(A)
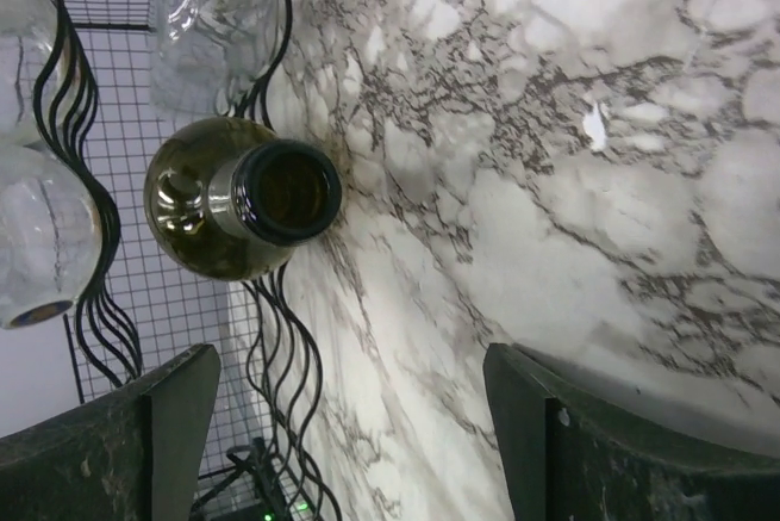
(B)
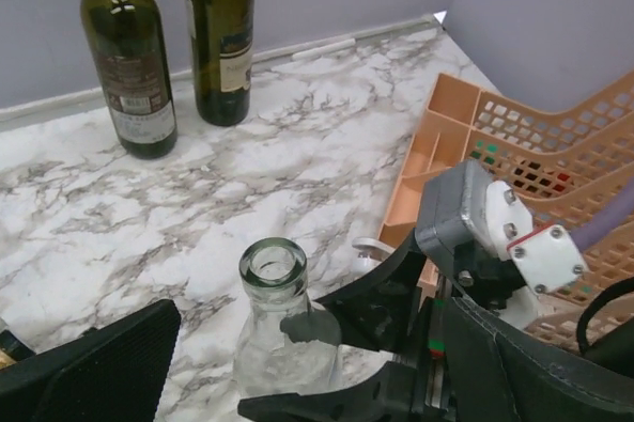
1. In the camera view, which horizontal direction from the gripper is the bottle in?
left
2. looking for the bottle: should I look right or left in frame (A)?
left
